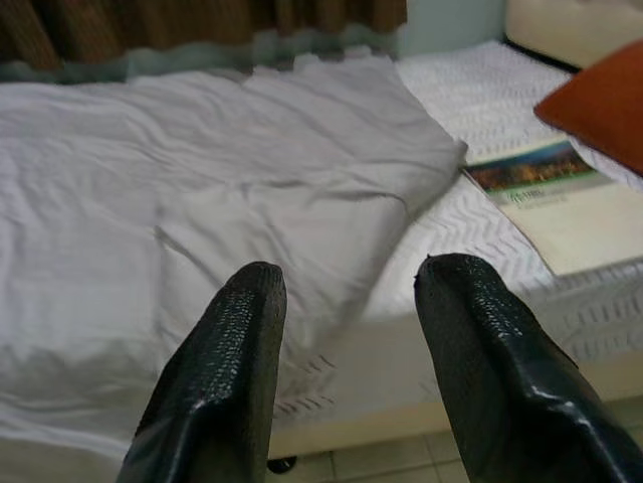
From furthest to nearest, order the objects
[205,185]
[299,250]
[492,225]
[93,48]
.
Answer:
[93,48]
[205,185]
[492,225]
[299,250]

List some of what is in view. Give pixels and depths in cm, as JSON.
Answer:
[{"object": "blanket", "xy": [251, 202], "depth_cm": 54.0}]

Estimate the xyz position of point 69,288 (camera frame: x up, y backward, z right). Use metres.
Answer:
(-0.061, -0.525, -0.331)

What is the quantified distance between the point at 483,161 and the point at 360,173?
256 millimetres

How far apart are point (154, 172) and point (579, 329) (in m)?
0.729

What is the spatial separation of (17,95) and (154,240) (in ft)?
2.522

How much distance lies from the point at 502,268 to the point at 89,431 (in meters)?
0.551

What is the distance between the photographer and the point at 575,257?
0.523 metres

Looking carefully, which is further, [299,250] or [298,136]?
[298,136]

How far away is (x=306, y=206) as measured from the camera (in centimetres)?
53.6

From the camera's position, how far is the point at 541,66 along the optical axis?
3.376 ft

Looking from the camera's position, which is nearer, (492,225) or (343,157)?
(492,225)

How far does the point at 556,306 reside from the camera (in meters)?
0.525

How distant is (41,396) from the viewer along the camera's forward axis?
0.477 metres

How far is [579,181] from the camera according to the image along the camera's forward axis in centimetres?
63.4

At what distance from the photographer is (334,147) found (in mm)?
761

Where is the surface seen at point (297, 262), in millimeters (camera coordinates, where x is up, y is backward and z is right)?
(-24, -464, -31)

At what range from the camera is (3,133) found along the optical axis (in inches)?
34.56
